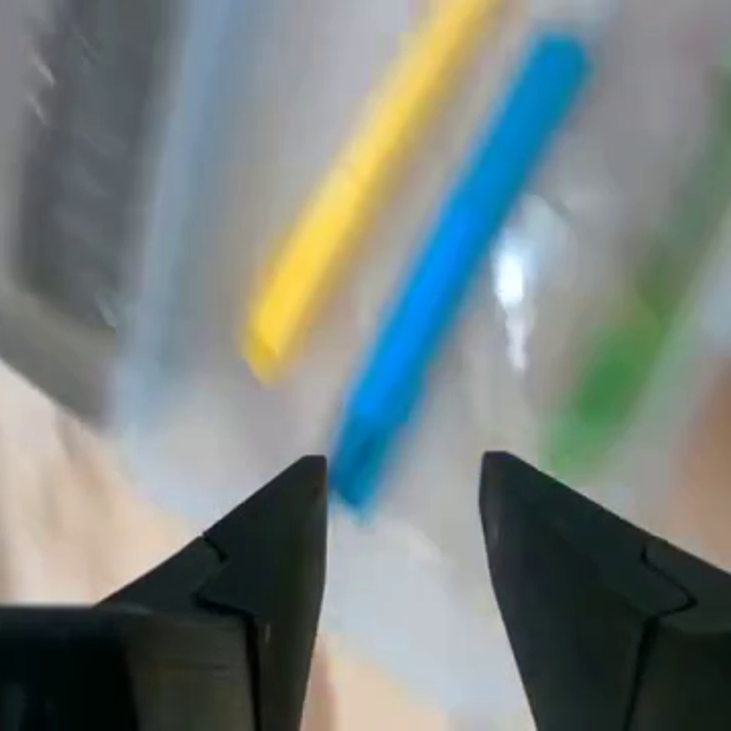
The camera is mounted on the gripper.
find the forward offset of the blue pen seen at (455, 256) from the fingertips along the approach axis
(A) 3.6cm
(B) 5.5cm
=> B
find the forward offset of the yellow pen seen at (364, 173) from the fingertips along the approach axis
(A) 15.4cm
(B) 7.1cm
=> B
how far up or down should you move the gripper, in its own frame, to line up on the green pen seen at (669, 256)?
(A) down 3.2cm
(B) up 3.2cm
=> B
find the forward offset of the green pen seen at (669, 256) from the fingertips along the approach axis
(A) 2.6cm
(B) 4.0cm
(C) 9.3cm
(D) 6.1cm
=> B
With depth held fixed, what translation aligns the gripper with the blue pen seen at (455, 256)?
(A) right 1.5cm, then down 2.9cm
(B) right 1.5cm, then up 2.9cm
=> B
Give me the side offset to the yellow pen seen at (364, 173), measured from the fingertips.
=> Left 0.6cm.
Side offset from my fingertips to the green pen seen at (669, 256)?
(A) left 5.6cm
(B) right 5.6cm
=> B
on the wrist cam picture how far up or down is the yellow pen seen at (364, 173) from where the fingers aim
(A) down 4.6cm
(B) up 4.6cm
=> B
